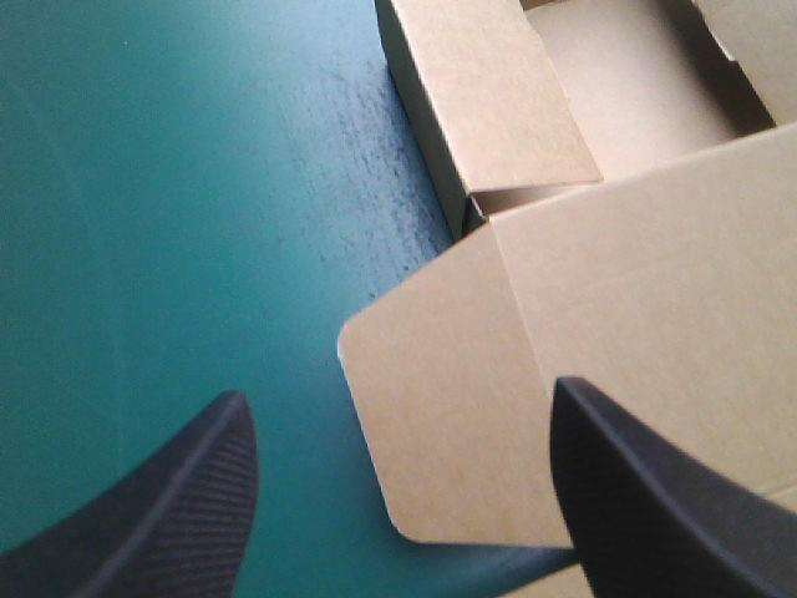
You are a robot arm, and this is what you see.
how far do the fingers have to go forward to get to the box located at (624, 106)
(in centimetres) Around 35.4 cm forward.
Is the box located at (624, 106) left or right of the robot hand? I'd say right.
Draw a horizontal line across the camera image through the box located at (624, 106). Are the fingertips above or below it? In the camera image, the fingertips are below the box located at (624, 106).
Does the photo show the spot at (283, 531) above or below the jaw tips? In the photo, the spot at (283, 531) is below the jaw tips.
